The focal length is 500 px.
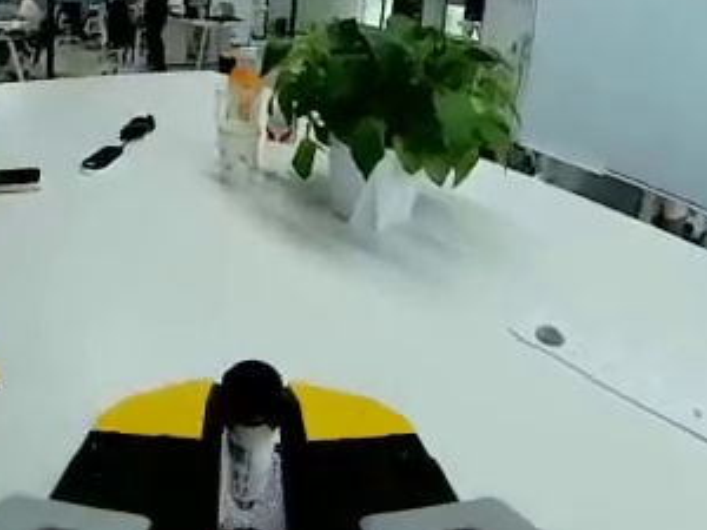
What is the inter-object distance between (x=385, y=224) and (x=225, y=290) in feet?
0.991

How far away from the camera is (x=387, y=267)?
65.1 cm

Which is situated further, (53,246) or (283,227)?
(283,227)

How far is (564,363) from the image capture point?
0.512 meters

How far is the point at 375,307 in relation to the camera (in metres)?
0.566

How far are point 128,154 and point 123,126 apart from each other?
0.229 metres

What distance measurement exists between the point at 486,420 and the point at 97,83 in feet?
5.262

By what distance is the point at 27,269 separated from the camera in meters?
0.473

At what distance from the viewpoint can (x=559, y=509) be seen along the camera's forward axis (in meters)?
0.339

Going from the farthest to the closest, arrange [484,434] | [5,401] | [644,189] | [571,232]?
[644,189]
[571,232]
[484,434]
[5,401]

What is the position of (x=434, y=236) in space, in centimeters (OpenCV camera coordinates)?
(12.6, -4.0, 76.4)

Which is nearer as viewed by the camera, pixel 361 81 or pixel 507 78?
pixel 361 81

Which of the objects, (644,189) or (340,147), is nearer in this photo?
(340,147)

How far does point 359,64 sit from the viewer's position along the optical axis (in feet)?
1.921

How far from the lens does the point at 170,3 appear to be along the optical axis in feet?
15.826

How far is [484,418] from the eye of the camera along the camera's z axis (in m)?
0.428

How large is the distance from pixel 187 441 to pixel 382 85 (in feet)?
1.877

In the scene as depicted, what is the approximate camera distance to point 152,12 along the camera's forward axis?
15.165 feet

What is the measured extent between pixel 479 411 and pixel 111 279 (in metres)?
0.404

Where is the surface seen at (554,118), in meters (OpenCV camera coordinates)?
(0.567, -0.361, 1.244)

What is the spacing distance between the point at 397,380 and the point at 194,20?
17.983ft

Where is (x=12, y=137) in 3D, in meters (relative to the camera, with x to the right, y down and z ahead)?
(-0.708, -0.247, 0.841)

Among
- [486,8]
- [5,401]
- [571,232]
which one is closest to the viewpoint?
[5,401]
